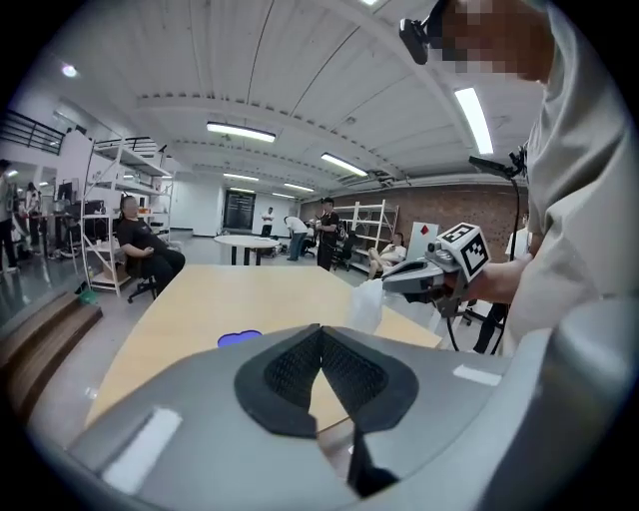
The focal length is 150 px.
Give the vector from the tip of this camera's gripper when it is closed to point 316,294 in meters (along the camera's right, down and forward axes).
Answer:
(-0.019, 0.171, 0.657)

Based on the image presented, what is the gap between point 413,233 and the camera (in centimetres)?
282.2

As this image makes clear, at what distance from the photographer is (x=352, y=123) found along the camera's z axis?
2.063 metres

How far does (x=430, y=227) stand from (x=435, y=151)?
152.8 cm

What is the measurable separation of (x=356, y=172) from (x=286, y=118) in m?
1.972

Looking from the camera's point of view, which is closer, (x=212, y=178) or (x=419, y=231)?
(x=419, y=231)

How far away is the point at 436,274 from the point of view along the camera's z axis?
8.09 inches

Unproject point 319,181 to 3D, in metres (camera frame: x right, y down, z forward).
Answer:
(0.072, -2.641, 5.246)

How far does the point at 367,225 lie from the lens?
4.643 m

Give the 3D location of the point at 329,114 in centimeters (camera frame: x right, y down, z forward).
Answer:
(19.4, -224.7, 192.1)

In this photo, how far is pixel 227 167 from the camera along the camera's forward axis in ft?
14.846

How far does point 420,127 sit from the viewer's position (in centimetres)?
167.6

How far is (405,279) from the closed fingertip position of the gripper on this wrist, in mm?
184

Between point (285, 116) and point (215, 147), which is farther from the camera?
point (215, 147)

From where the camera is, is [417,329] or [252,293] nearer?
[417,329]

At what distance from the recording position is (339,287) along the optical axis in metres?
0.909

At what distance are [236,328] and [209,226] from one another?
264.68 inches

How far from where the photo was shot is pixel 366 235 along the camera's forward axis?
4685 mm

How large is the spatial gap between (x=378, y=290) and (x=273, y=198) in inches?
234.26

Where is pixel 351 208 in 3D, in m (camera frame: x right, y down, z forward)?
(1.084, -1.418, 4.629)

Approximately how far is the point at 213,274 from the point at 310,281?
586 mm

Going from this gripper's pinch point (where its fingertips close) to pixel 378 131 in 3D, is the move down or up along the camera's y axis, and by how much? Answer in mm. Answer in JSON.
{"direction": "up", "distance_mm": 2204}

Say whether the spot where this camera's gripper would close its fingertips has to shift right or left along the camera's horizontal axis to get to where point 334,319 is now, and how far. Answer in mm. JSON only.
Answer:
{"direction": "right", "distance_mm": 60}

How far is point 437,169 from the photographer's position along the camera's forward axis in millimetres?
2743

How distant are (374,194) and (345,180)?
1055mm

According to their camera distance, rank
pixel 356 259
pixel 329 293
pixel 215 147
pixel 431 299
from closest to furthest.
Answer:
1. pixel 431 299
2. pixel 329 293
3. pixel 215 147
4. pixel 356 259

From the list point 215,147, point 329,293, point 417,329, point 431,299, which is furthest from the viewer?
point 215,147
